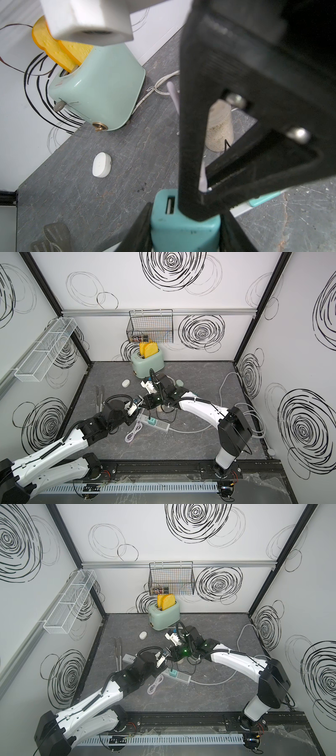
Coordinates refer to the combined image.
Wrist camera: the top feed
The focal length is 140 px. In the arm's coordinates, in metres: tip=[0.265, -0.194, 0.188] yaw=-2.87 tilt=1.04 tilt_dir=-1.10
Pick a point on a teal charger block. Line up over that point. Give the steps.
Teal charger block: pixel (181, 235)
Where the gripper would land: (185, 206)
Gap right in the image ≈ 0.005 m (measured parallel to the ground, though from here the point appears left of the landing spot)
Gap up in the image ≈ -0.013 m
Image right, in the arm's axes = (cos(yaw), sin(yaw)) = (cos(-2.87), sin(-2.87)) = (-0.963, -0.268)
Image up, in the arm's axes = (-sin(yaw), cos(yaw)) = (0.268, -0.963)
Move = gap right × image right + gap up × image up = 0.005 × (-0.963, -0.268) + (-0.013) × (0.268, -0.963) = (-0.008, 0.011) m
Goal = tip + move = (0.265, -0.194) + (-0.008, 0.011) = (0.257, -0.183) m
Distance to move = √((-0.008)² + 0.011²) = 0.014 m
Lined up to begin with (within 0.02 m)? 0.014 < 0.02, so yes
